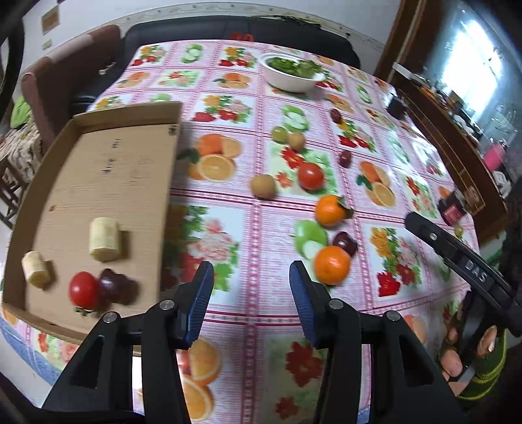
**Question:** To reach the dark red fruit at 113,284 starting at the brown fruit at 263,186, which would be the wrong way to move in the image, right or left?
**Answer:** right

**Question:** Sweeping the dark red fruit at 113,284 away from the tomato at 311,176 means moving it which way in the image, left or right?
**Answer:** left

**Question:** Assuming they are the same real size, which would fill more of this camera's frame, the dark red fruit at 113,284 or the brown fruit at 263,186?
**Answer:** the dark red fruit

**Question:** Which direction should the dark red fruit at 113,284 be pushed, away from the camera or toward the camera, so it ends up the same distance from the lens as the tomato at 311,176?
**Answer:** away from the camera

